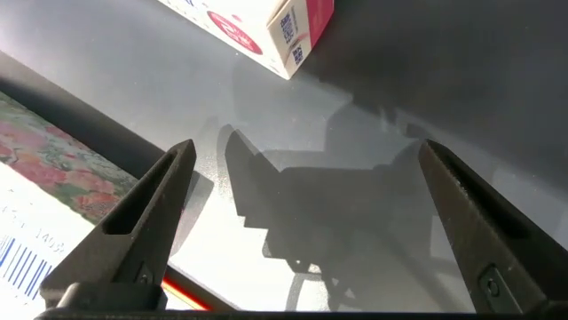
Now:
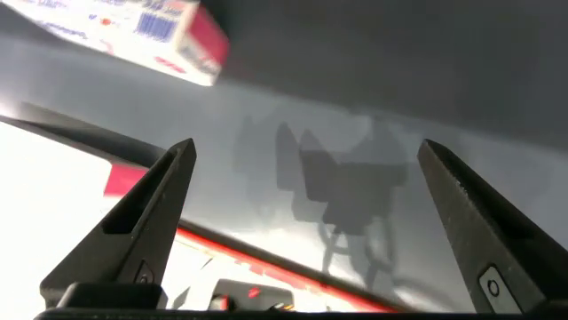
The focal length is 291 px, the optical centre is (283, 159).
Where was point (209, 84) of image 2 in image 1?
[287, 75]
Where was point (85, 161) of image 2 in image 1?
[47, 210]
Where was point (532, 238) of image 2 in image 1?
on the gripper
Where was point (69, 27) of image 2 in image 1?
out of view
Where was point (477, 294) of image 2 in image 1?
on the gripper
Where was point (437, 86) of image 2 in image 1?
out of view
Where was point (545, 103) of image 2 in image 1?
out of view
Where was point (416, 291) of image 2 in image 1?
out of view
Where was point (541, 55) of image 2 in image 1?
out of view
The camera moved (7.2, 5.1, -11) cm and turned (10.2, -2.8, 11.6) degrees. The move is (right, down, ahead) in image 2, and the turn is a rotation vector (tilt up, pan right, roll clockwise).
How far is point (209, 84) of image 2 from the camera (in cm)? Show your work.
Same point in image 1: (287, 75)
Lens distortion: small
Without the rotation = (287, 75) rotated by (-10.2, 2.8, -11.6) degrees = (290, 128)
Parallax in x = 290 - 209 = 81 px
Pixels from centre = 290 - 283 = 7 px
Depth = (focal length * move right - pixels from centre * move ahead) / parallax = (291 * 7.2 - 7 * (-11)) / 81 = (2095.2 - (-77)) / 81 = 2172.2 / 81 = 26.8 cm
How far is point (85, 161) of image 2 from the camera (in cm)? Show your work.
Same point in image 1: (47, 210)
Lens distortion: small
Without the rotation = (47, 210) rotated by (-10.2, 2.8, -11.6) degrees = (76, 310)
Parallax in y = 310 - 161 = 149 px
Pixels from centre = 310 - 159 = 151 px
Depth = (focal length * move down - pixels from centre * move ahead) / parallax = (291 * 5.1 - 151 * (-11)) / 149 = (1484.1 - (-1661)) / 149 = 3145.1 / 149 = 21.1 cm
